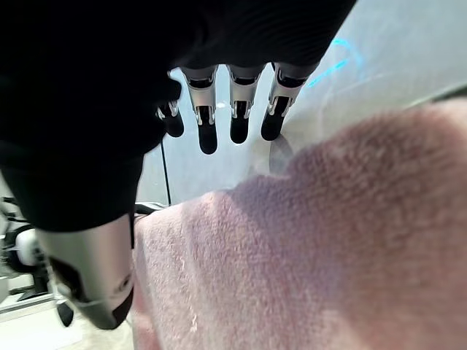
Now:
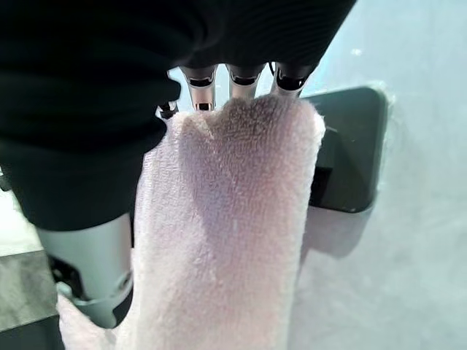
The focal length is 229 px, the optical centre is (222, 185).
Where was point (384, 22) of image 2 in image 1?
[423, 32]
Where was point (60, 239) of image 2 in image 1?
on the gripper
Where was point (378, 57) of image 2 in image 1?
[435, 66]
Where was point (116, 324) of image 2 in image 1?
on the gripper
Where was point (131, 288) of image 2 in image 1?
on the gripper
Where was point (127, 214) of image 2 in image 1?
on the gripper
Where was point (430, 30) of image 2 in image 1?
out of view
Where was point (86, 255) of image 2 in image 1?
on the gripper
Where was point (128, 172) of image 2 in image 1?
on the gripper
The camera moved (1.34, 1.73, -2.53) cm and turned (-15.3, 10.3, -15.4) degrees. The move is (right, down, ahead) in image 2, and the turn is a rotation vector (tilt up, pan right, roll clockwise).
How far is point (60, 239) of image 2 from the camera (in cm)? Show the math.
Match in image 1: it moves with the camera, so can't triangulate
Depth by eye ~ 6.5 cm
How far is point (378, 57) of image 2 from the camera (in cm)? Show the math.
Match in image 1: (435, 66)
Lens distortion: small
Without the rotation = (435, 66) rotated by (15.3, -10.3, 15.4) degrees = (422, 63)
Disparity in x = 422 - 378 = 44 px
Pixels from centre = 422 - 222 = 200 px
Depth = (focal length * move right - pixels from centre * move ahead) / disparity = (229 * 1.34 - 200 * (-2.53)) / 44 = (306.86 - (-506)) / 44 = 812.86 / 44 = 18.5 cm
